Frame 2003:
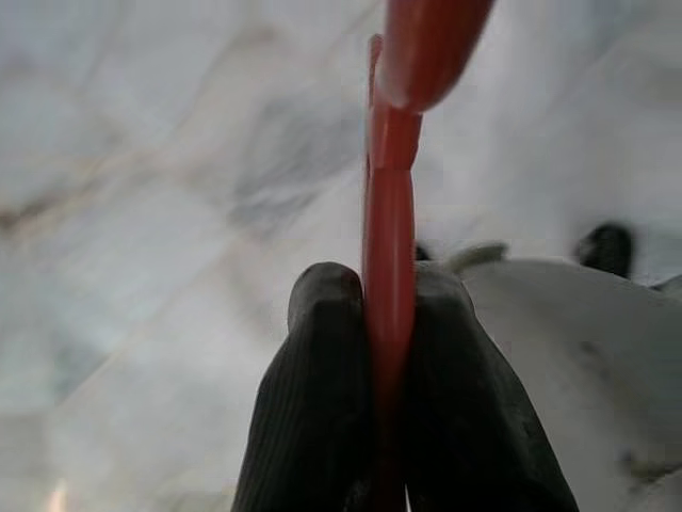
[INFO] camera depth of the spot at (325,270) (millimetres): 82
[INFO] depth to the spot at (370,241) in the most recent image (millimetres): 69
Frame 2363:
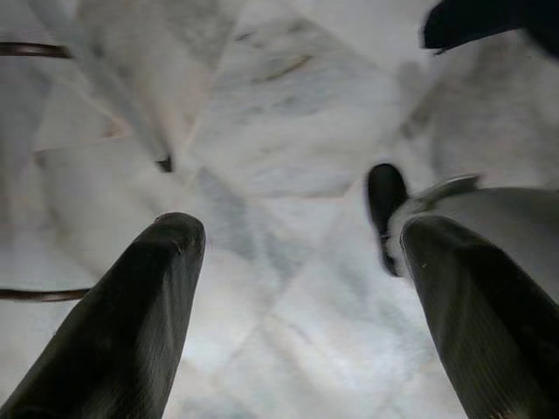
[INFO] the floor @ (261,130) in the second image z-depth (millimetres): 631
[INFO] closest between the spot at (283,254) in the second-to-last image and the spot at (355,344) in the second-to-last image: spot at (355,344) in the second-to-last image
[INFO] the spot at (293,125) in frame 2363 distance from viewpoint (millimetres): 621
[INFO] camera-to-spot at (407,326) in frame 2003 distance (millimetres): 66
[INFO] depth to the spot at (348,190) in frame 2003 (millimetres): 603
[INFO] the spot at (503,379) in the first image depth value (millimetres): 60
